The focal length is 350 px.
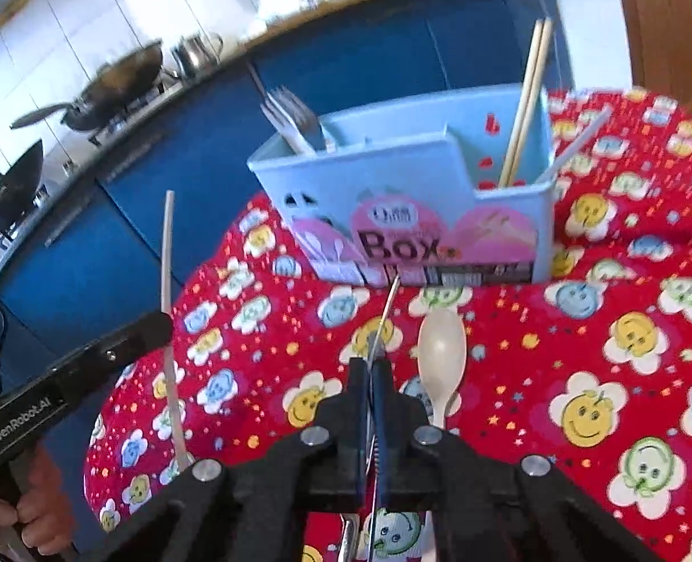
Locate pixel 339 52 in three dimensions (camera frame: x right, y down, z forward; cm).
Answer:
(-2.1, -50.7, 65.6)

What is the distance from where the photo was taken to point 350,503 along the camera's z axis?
0.066m

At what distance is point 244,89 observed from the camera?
0.608 m

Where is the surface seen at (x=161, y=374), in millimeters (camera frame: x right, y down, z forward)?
(-176, 88, 290)

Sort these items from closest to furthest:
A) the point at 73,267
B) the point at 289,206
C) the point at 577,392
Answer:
the point at 577,392 → the point at 289,206 → the point at 73,267

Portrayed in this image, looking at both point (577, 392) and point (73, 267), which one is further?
point (73, 267)

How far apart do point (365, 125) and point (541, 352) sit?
0.611ft

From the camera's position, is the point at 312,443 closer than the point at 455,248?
Yes

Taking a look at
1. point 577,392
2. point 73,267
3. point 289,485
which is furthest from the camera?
point 73,267

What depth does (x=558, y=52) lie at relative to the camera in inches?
38.00

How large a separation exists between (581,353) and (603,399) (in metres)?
0.030

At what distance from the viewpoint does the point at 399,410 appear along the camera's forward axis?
9.2 centimetres

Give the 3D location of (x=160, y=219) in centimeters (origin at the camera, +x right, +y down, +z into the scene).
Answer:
(-38.4, -12.5, 64.2)

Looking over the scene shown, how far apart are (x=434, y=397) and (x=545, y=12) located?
1.427 meters

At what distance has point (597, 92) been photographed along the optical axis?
321 mm

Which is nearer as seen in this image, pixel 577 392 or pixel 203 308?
pixel 577 392

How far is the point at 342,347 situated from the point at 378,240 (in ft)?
0.242

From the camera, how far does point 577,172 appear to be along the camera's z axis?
23.8cm

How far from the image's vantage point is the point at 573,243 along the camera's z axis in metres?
0.218

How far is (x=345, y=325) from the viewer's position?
240mm

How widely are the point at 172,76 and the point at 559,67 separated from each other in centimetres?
141.7

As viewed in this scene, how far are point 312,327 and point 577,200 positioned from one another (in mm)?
222

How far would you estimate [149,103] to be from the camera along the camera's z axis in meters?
0.722
